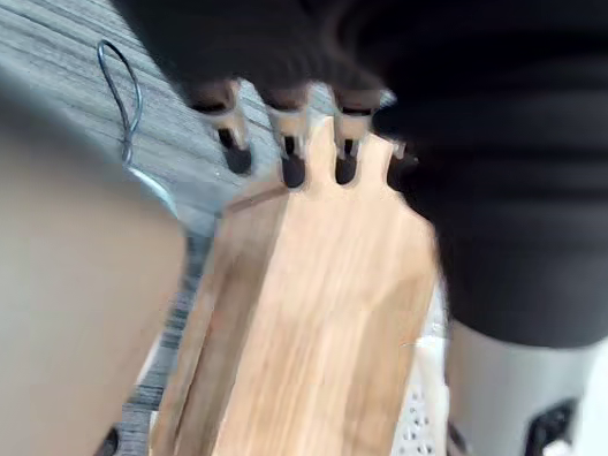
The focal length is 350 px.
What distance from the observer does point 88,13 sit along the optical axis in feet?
1.83

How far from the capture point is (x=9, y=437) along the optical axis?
71 mm

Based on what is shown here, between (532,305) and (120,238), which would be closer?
(532,305)

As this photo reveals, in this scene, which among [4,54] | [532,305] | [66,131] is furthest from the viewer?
[4,54]

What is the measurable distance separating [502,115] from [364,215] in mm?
179

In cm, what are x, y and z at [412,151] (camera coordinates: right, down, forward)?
(2.0, -1.4, 6.2)

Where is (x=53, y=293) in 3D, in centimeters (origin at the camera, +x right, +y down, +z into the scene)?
(-4.8, 1.3, 7.2)

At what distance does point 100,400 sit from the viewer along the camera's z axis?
0.09m

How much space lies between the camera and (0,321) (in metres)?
0.07

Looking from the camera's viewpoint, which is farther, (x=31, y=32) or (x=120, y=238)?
(x=31, y=32)

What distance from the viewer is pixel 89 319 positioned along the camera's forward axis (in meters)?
0.08

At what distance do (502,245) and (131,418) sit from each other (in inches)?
26.88

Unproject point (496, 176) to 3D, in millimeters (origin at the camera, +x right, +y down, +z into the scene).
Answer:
(28, -7, 48)

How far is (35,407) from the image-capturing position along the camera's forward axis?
0.07 meters

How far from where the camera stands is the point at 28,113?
0.07 metres

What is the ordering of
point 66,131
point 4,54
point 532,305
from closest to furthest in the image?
1. point 532,305
2. point 66,131
3. point 4,54

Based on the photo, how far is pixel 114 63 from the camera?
0.57 metres

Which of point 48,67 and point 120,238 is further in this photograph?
point 48,67

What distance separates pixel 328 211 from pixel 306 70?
13.7 centimetres

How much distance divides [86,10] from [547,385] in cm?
71.3

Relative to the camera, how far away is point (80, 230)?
7.6cm

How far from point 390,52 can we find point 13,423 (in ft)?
0.32
